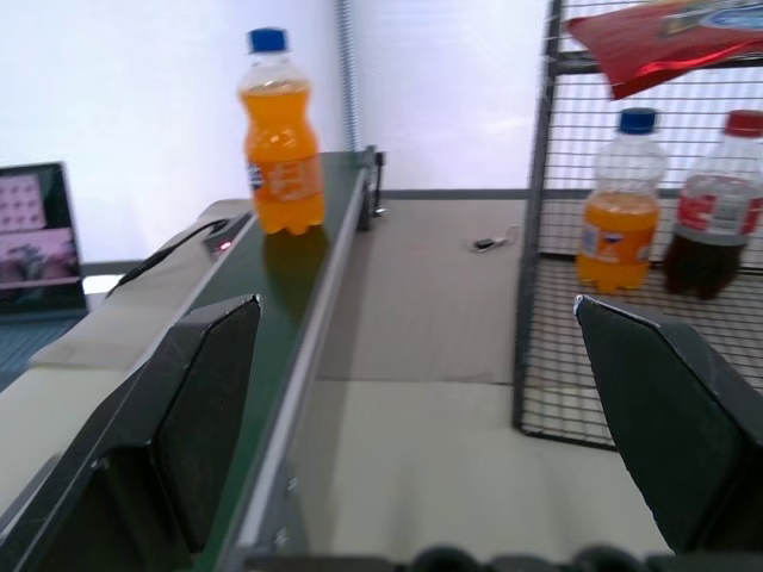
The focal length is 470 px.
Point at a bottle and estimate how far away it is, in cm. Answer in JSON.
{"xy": [280, 132], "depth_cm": 37.1}
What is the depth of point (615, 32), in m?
0.28
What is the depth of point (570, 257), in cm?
49.9
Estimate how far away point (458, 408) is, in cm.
32.9
